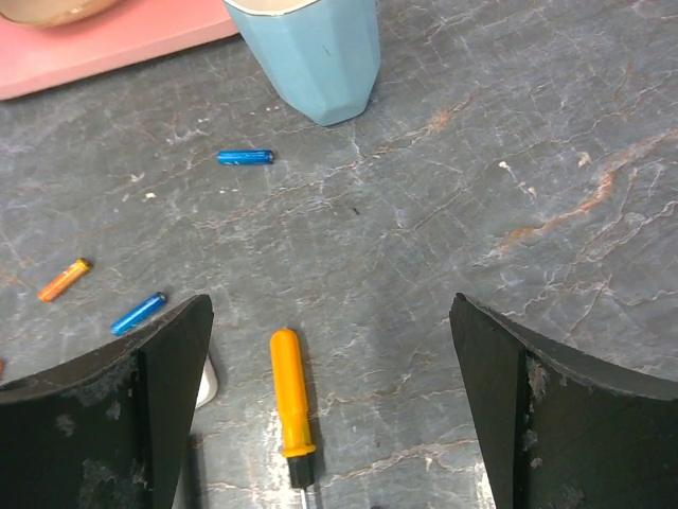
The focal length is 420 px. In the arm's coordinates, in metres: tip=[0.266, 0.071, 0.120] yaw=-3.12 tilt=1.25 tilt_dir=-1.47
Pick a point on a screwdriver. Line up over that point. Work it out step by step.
Screwdriver: at (286, 352)
Going straight down, the gripper lands at: (376, 347)
Gap right in the image ≈ -0.052 m
Gap up in the image ≈ -0.003 m
Image right, in the arm's axes = (cos(yaw), sin(yaw)) = (cos(-3.12), sin(-3.12)) = (-1.000, -0.022)
Image up, in the arm's axes = (-sin(yaw), cos(yaw)) = (0.022, -1.000)
Move = gap right × image right + gap up × image up = -0.052 × (-1.000, -0.022) + (-0.003) × (0.022, -1.000) = (0.052, 0.004) m
New position = tip + move = (0.266, 0.071) + (0.052, 0.004) = (0.318, 0.075) m
Length of the move = √(0.052² + 0.004²) = 0.052 m
Lined up already (within 0.02 m)? 0.052 ≥ 0.02, so no
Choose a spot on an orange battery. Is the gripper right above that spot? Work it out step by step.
Orange battery: at (74, 273)
Going straight down, the gripper lands at: (376, 347)
Gap right in the image ≈ -0.227 m
Gap up in the image ≈ 0.064 m
Image right, in the arm's axes = (cos(yaw), sin(yaw)) = (cos(-3.12), sin(-3.12)) = (-1.000, -0.022)
Image up, in the arm's axes = (-sin(yaw), cos(yaw)) = (0.022, -1.000)
Move = gap right × image right + gap up × image up = -0.227 × (-1.000, -0.022) + 0.064 × (0.022, -1.000) = (0.228, -0.059) m
New position = tip + move = (0.266, 0.071) + (0.228, -0.059) = (0.494, 0.012) m
Length of the move = √(0.228² + (-0.059)²) = 0.236 m
Lined up (within 0.02 m)? 0.236 ≥ 0.02, so no
